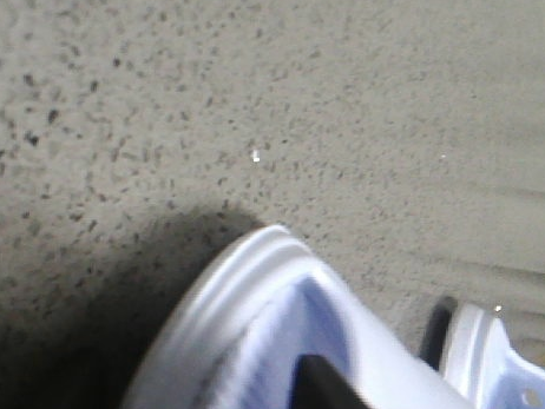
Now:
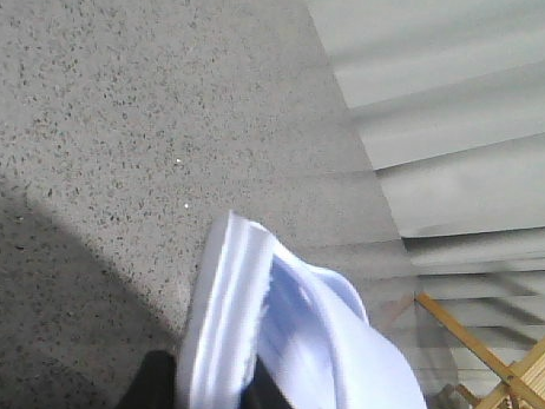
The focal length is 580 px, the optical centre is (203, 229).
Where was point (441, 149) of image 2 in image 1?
out of view
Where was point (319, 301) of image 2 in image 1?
moved
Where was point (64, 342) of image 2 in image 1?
hidden
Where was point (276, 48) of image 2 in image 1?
[542, 38]
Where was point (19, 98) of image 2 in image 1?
[341, 55]
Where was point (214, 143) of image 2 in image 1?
[474, 139]
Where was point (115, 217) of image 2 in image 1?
[384, 212]
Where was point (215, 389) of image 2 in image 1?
moved
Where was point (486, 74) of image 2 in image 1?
out of view
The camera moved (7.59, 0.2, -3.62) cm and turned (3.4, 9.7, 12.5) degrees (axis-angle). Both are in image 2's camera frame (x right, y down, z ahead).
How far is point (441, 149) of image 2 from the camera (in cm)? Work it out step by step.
Match in image 1: out of view, so can't triangulate
Depth ≈ 75.8 cm
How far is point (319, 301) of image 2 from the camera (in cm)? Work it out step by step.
Match in image 1: it moved, so can't triangulate
Depth ≈ 14.9 cm
